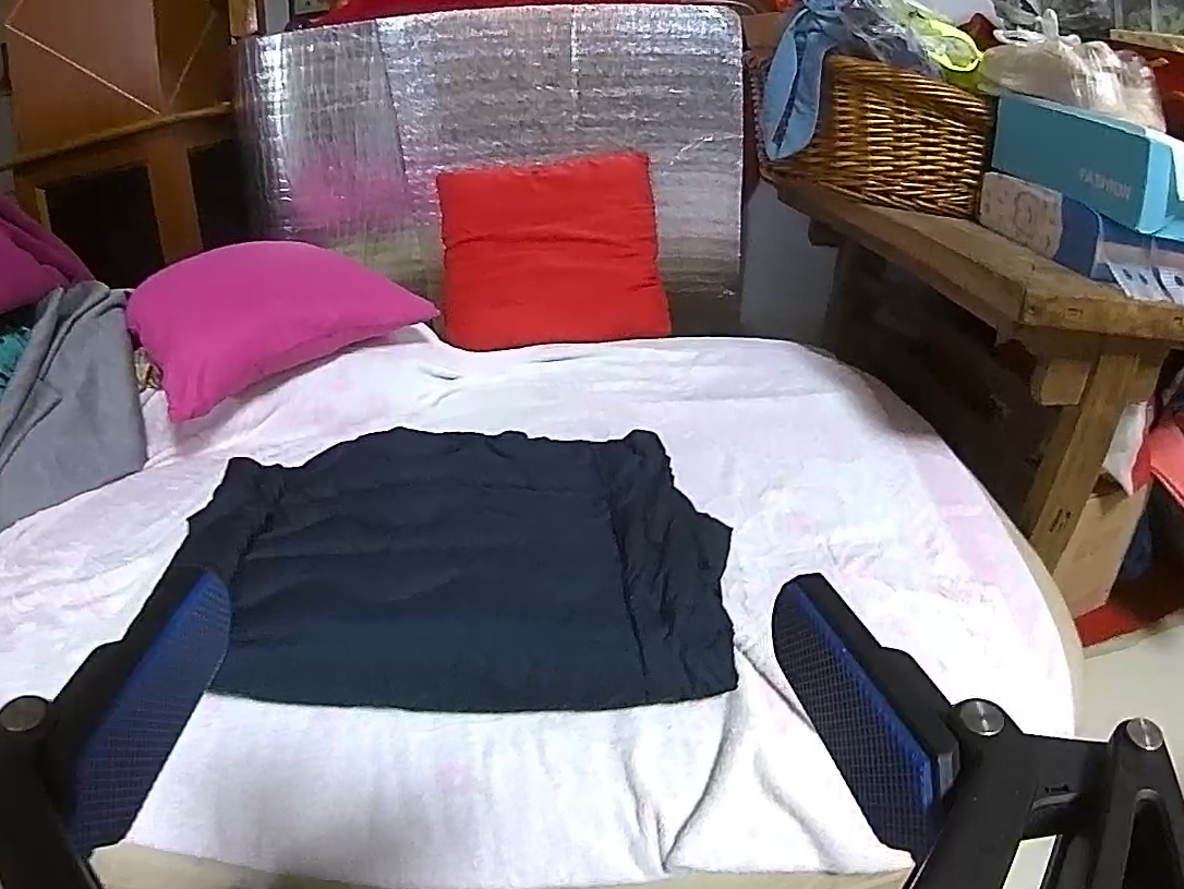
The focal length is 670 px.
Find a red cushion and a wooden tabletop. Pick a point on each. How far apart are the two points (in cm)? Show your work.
Red cushion: at (551, 248), depth ≈ 115.2 cm
Wooden tabletop: at (1063, 291), depth ≈ 48.7 cm
Gap in the image plane ≈ 49.1 cm
Depth gap = 115.2 - 48.7 = 66.5 cm
Straight-line distance = sqrt(gap in the image plane^2 + depth gap^2) = sqrt(49.1^2 + 66.5^2) = 82.7 cm
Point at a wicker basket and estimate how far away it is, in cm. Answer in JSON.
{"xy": [878, 133], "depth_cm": 76.4}
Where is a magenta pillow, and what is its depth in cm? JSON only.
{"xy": [267, 308], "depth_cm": 84.3}
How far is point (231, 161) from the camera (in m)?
1.237
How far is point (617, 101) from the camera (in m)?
1.160
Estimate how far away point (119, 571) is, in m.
0.588
